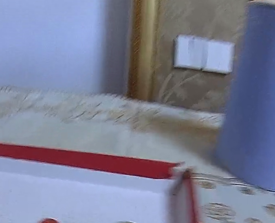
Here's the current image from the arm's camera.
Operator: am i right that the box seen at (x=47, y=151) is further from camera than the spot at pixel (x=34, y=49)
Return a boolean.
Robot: false
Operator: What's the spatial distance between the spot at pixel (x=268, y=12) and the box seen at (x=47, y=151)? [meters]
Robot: 0.306m
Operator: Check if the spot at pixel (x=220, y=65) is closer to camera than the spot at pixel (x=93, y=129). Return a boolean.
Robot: false
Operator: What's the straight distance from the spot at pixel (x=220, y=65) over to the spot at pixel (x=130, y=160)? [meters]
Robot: 0.672m
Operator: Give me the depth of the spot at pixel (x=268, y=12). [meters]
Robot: 0.334m
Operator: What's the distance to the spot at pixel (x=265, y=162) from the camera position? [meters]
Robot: 0.355m
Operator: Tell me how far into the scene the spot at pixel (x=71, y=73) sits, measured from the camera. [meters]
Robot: 0.960m
